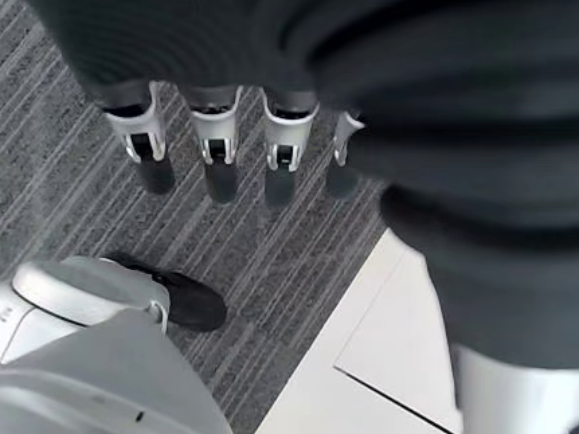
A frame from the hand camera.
From where the picture was taken, the spot at pixel (270, 399) is about 60.8 cm away.
The estimated depth of the spot at pixel (409, 399) from the camera is 38.6 cm.
Looking at the spot at pixel (230, 289) and the spot at pixel (104, 359), the one further back is the spot at pixel (230, 289).
The depth at the spot at pixel (310, 261) is 64.5 cm.
Measured in 3D, the distance from the spot at pixel (230, 289) to the spot at pixel (409, 399) is 30.6 cm.
The camera is separated from the spot at pixel (85, 42) by 8.0 cm.
The spot at pixel (289, 270) is at a depth of 63.4 cm.
